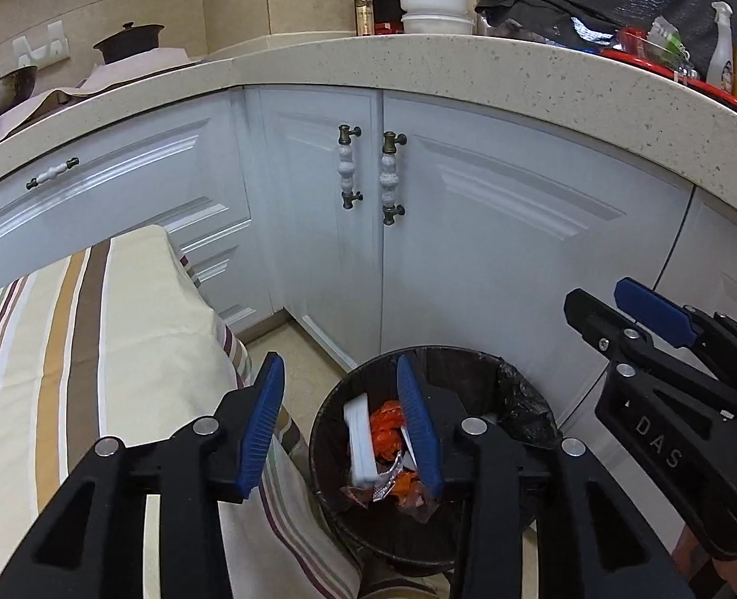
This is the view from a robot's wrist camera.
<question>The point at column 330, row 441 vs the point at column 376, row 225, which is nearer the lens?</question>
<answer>The point at column 330, row 441 is nearer the lens.</answer>
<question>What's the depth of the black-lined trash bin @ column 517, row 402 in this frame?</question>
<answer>The black-lined trash bin @ column 517, row 402 sits about 35.8 centimetres away.</answer>
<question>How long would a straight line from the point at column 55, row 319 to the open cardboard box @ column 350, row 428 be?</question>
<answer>I can't find the open cardboard box in this picture.</answer>
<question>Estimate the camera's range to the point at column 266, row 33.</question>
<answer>Around 58.8 centimetres.</answer>
